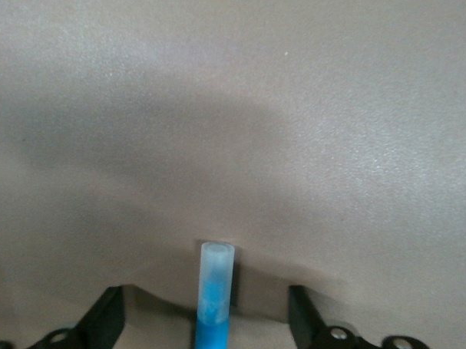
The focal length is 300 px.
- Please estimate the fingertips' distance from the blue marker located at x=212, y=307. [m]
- 0.030 meters
